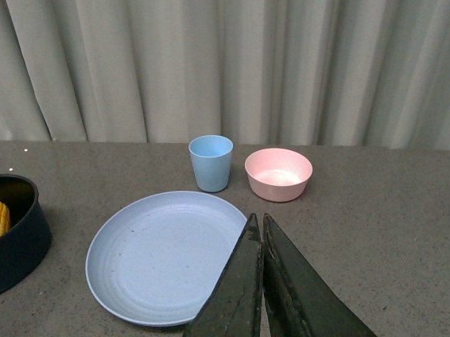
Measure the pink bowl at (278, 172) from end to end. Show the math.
Physical size ≈ 11.2 cm
Opposite edges: (248, 174), (310, 174)
Size in pixels = 310 − 248 = 62 px
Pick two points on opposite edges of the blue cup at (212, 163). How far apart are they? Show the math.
Physical size ≈ 6.6 cm
Opposite edges: (192, 163), (230, 163)
Size in pixels = 230 − 192 = 38 px
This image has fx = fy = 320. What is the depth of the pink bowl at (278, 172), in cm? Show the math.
Depth = focal length × physical size / size in pixels = 320 × 11.2 / 62 = 57.8 cm
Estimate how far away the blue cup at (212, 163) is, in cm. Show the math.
Depth = focal length × physical size / size in pixels = 320 × 6.6 / 38 = 55.6 cm
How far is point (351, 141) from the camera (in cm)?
72.5
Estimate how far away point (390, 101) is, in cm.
69.1
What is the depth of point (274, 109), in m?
0.722
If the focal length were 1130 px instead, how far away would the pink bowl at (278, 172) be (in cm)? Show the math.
Depth = focal length × physical size / size in pixels = 1130 × 11.2 / 62 = 204.1 cm
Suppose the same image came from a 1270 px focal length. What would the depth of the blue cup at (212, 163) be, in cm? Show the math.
Depth = focal length × physical size / size in pixels = 1270 × 6.6 / 38 = 220.6 cm
